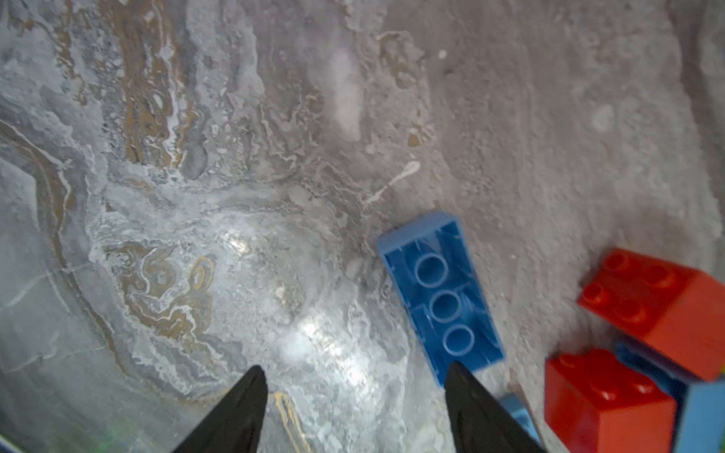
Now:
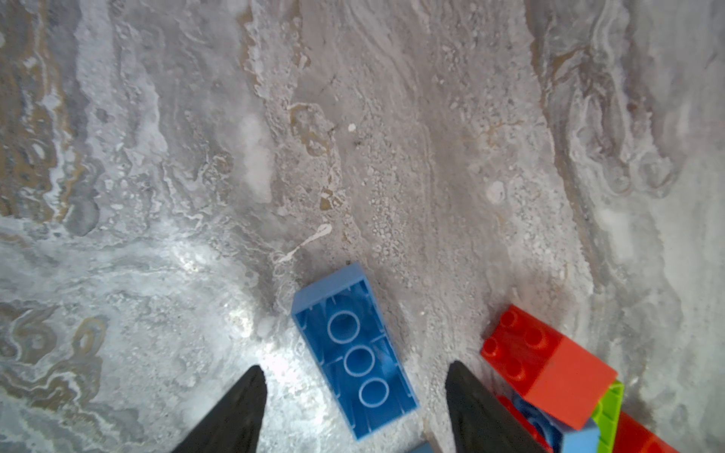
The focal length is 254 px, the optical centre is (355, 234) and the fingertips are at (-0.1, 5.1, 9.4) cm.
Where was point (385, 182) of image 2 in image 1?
[477, 113]
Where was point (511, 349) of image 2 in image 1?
[620, 293]
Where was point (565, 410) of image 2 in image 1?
[694, 357]
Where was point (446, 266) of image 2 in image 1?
[541, 205]
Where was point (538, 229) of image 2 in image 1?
[654, 160]
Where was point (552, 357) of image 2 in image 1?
[682, 294]
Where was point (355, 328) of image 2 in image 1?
[442, 272]
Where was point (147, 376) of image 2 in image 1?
[249, 312]
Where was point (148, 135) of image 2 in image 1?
[247, 78]
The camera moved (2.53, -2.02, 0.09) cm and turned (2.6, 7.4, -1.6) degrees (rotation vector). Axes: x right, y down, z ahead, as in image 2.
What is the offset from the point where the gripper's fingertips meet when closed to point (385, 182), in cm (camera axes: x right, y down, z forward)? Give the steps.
In image 1: (477, 113)
Lens distortion: small
Without the rotation = (477, 113) rotated by (-2.6, -7.4, 1.6) degrees = (440, 135)
Disparity in x = 440 - 385 = 55 px
Pixels from centre = 440 - 355 = 85 px
Depth = (focal length * move right - pixels from centre * move ahead) / disparity = (254 * 2.53 - 85 * 0.09) / 55 = (642.62 - 7.65) / 55 = 634.97 / 55 = 11.5 cm
Right of the camera ≈ 1.4 cm
Down from the camera ≈ -2.2 cm
Offset = (right, down, depth) - fingertips = (1.4, -2.2, 11.5) - (-0.1, 5.1, 9.4) = (1.5, -7.3, 2.1) cm
Between the fingers? no
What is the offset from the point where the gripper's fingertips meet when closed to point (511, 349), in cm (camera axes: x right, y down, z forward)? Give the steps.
In image 1: (620, 293)
Lens distortion: small
Without the rotation = (620, 293) rotated by (-2.6, -7.4, 1.6) degrees = (560, 304)
Disparity in x = 560 - 511 = 49 px
Pixels from centre = 560 - 355 = 205 px
Depth = (focal length * move right - pixels from centre * move ahead) / disparity = (254 * 2.53 - 205 * 0.09) / 49 = (642.62 - 18.45) / 49 = 624.17 / 49 = 12.7 cm
Right of the camera ≈ 7.8 cm
Down from the camera ≈ 5.4 cm
Offset = (right, down, depth) - fingertips = (7.8, 5.4, 12.7) - (-0.1, 5.1, 9.4) = (7.9, 0.3, 3.3) cm
Between the fingers? no
